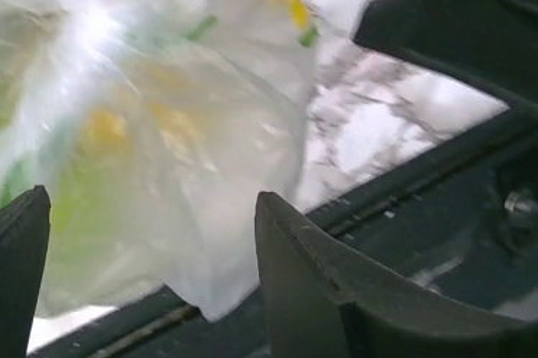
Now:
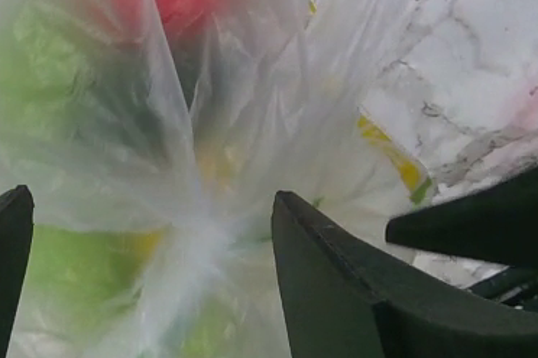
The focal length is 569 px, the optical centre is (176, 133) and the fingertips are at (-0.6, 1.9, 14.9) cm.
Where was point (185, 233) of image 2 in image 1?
[74, 17]
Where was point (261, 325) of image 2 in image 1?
[153, 132]
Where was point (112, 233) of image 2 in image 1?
out of view
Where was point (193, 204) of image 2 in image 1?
out of view
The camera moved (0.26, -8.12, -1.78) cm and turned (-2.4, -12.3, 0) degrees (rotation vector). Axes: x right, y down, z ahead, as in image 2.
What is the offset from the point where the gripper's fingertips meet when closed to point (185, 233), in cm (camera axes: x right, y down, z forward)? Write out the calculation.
Match in image 1: (74, 17)
Lens distortion: small
Without the rotation = (74, 17) rotated by (2.4, 12.3, 0) degrees = (197, -6)
Shift in y = -6 - 233 = -239 px
Pixels from centre = -6 - 133 = -139 px
Depth = (focal length * move down - pixels from centre * move ahead) / shift = (569 * (-8.12) - (-139) * (-1.78)) / (-239) = (-4620.28 - 247.42) / (-239) = -4867.7 / (-239) = 20.4 cm
Right of the camera = (x - centre x) * depth / focal length = (185 - 176) * 20.4 / 569 = 0.3 cm
Down from the camera = (y - centre y) * depth / focal length = (233 - 133) * 20.4 / 569 = 3.6 cm
From the fingertips = (right, down, depth) - fingertips = (0.3, 3.6, 20.4) - (-0.6, 1.9, 14.9) = (0.9, 1.7, 5.5) cm
Would closing now pinch that exact spot? no
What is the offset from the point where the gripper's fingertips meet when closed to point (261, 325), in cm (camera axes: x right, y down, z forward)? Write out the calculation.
Match in image 1: (153, 132)
Lens distortion: small
Without the rotation = (153, 132) rotated by (2.4, 12.3, 0) degrees = (276, 108)
Shift in y = 108 - 325 = -217 px
Pixels from centre = 108 - 133 = -25 px
Depth = (focal length * move down - pixels from centre * move ahead) / shift = (569 * (-8.12) - (-25) * (-1.78)) / (-217) = (-4620.28 - 44.5) / (-217) = -4664.78 / (-217) = 21.5 cm
Right of the camera = (x - centre x) * depth / focal length = (261 - 176) * 21.5 / 569 = 3.2 cm
Down from the camera = (y - centre y) * depth / focal length = (325 - 133) * 21.5 / 569 = 7.3 cm
From the fingertips = (right, down, depth) - fingertips = (3.2, 7.3, 21.5) - (-0.6, 1.9, 14.9) = (3.8, 5.4, 6.6) cm
Would closing now pinch that exact spot? no
